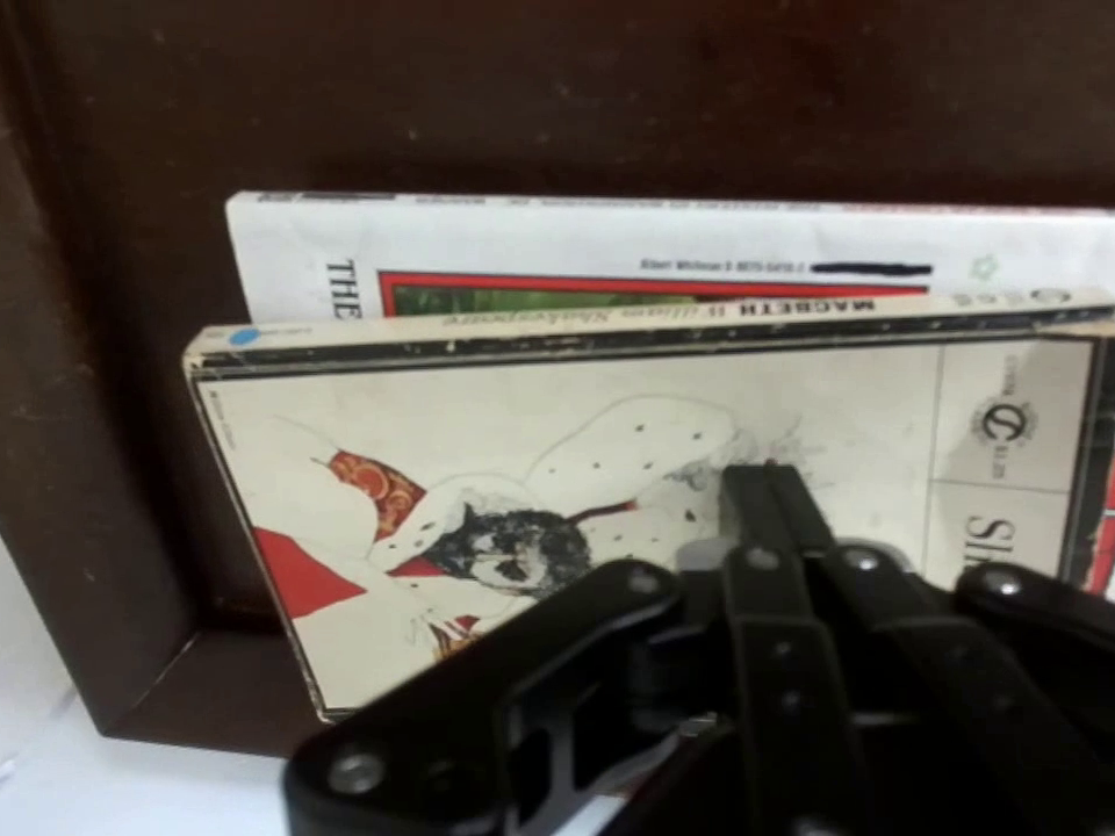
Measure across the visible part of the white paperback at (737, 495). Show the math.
Physical span ≈ 17.4 cm
Endpoints: (244, 523), (1109, 474)
Span in the image = √((1109 - 244)² + (523 - 474)²) = 866 px
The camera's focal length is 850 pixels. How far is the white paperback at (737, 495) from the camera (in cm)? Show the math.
Distance from the camera = focal length · physical span / span in the image = 850 · 17.4 / 866 = 17.1 cm
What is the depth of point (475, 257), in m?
0.17
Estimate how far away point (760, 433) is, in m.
0.16
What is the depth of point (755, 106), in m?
0.17
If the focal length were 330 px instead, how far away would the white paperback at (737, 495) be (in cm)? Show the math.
Distance from the camera = focal length · physical span / span in the image = 330 · 17.4 / 866 = 6.6 cm
